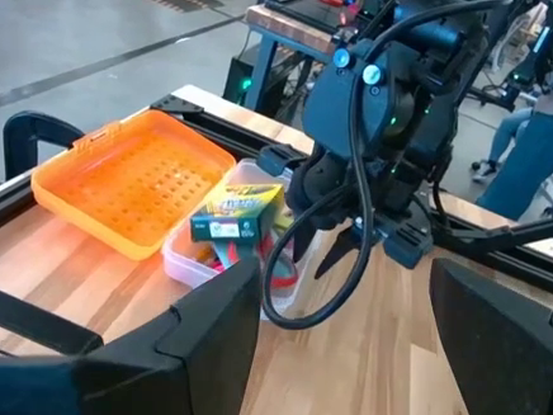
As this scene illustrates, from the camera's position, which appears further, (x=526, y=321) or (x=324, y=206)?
(x=324, y=206)

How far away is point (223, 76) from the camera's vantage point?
3179mm

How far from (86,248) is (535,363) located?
16.32 inches

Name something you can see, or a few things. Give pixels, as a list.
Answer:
- yellow-green crayon pack [236,210]

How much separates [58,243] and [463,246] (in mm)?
503

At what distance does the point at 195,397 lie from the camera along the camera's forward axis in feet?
0.20

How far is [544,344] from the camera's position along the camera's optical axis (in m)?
0.06

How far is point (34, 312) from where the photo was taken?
0.483 feet

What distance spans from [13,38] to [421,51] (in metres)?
3.16

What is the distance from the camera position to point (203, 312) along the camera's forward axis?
2.92 inches

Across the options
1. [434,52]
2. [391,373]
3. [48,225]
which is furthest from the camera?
[48,225]

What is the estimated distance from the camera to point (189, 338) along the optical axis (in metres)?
0.07

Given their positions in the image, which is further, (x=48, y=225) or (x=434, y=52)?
(x=48, y=225)

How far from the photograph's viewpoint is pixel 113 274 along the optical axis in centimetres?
39.5

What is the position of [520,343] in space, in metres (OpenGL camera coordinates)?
(0.041, -0.023, -0.066)

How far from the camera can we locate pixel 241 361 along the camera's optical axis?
86 millimetres

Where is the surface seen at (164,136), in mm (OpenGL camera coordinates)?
(-154, 99, -588)

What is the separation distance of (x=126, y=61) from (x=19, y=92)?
0.86m
